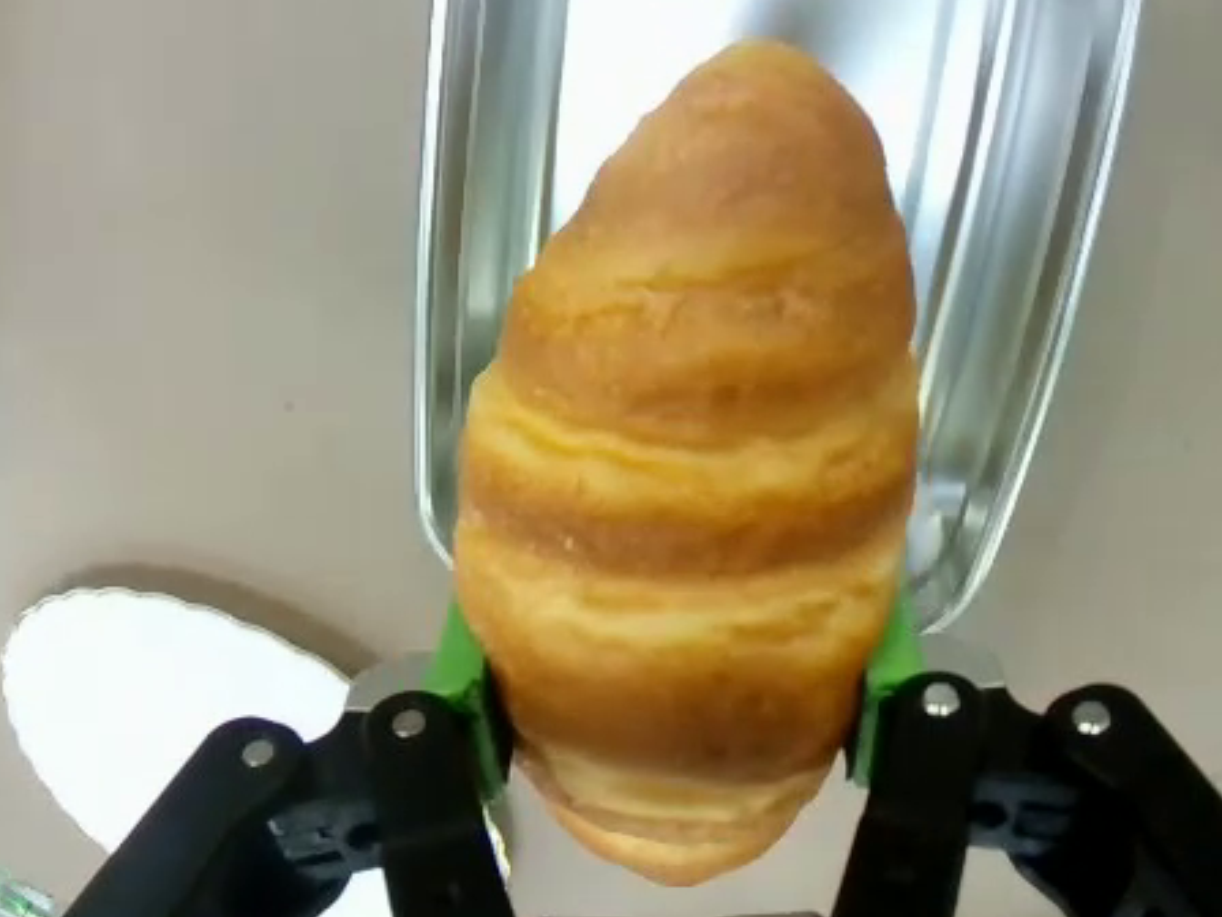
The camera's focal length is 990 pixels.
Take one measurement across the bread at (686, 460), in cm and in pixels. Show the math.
True span ≈ 5.3 cm
Edges: (461, 441), (912, 480)
Span in pixels = √((912 − 461)² + (480 − 441)²) = 453 px
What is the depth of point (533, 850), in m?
0.339
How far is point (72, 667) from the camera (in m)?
0.325
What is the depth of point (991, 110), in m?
0.214
